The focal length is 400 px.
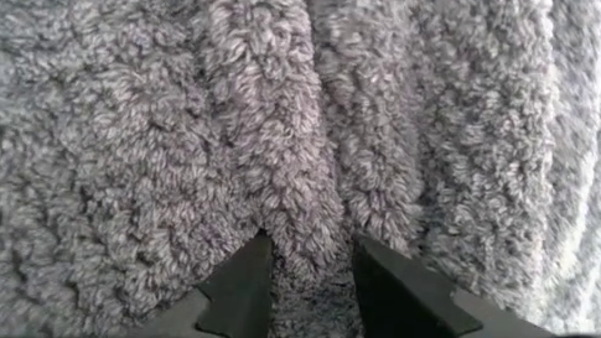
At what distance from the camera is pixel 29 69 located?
9.2 centimetres

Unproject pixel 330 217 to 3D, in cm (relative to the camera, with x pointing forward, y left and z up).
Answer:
(10.7, -0.8, -1.3)

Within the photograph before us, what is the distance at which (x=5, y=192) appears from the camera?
0.303ft

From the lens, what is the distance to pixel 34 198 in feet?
0.310

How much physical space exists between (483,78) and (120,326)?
4.44 inches

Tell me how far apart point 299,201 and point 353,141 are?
0.84 inches

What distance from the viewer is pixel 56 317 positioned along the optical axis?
0.313 ft

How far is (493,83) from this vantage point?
0.349ft

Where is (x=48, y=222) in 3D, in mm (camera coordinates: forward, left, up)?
(96, 63, -13)

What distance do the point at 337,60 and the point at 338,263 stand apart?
53 mm

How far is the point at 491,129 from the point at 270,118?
0.057m

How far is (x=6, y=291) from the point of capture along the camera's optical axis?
3.69 inches

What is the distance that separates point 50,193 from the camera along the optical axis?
0.312 ft

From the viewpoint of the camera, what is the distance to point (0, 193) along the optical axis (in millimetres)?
92

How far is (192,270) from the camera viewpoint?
0.337ft

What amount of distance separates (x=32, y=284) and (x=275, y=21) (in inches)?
3.50

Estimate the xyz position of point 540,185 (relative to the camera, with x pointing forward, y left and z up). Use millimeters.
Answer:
(108, -63, -4)

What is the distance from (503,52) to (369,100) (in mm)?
35
